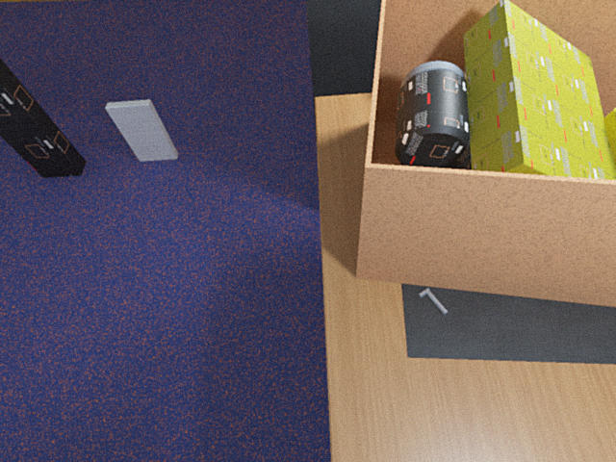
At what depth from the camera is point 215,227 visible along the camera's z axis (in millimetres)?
1629

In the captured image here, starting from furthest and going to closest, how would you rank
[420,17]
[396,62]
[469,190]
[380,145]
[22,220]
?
[22,220], [380,145], [396,62], [420,17], [469,190]

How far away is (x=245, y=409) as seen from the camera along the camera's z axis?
1239 mm

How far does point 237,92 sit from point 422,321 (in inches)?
75.79

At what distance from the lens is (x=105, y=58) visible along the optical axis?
2.369 metres

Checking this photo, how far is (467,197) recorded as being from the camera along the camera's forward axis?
0.330m

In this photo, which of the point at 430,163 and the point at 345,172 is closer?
the point at 430,163

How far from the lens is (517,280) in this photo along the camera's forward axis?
440mm

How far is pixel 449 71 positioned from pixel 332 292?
296 mm

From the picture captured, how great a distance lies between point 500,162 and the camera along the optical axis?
356mm

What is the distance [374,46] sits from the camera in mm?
988

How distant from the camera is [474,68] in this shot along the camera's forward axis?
0.423m

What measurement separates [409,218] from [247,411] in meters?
1.093

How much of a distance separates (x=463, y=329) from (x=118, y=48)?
8.927ft

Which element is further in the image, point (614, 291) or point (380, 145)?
point (380, 145)

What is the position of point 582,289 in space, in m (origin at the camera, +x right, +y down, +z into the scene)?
(0.314, 0.067, 0.434)

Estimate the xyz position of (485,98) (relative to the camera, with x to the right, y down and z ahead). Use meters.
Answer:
(0.185, -0.138, 0.396)

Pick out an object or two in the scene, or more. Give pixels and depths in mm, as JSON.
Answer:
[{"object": "box", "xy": [532, 100], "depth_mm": 372}, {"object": "jar", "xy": [433, 117], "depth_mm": 395}]
